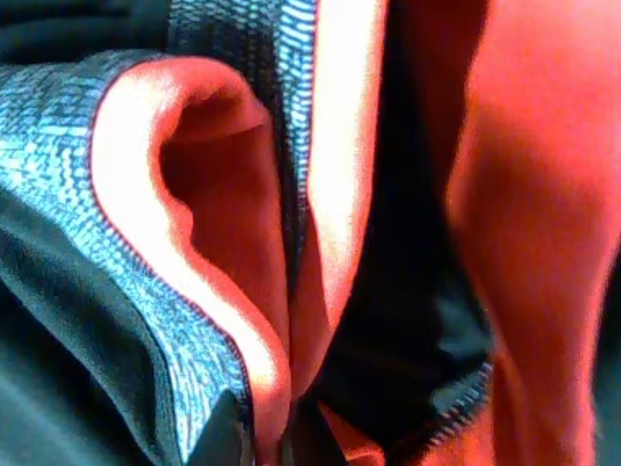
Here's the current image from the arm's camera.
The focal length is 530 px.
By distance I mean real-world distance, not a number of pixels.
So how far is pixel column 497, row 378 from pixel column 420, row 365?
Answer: Around 1.6 cm, point to point.
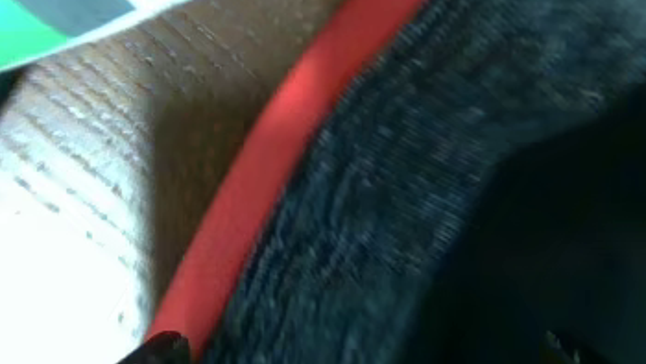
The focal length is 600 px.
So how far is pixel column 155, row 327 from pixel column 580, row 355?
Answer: Around 7.6 cm, point to point.
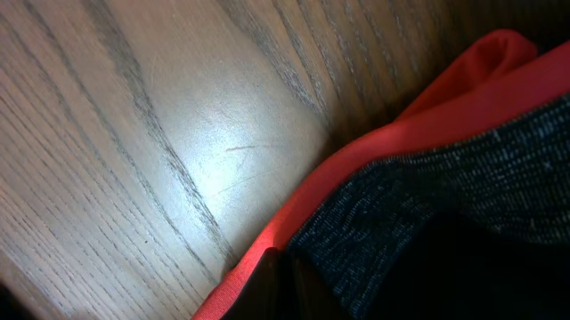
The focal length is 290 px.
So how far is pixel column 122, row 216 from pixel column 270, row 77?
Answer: Around 9.6 cm, point to point.
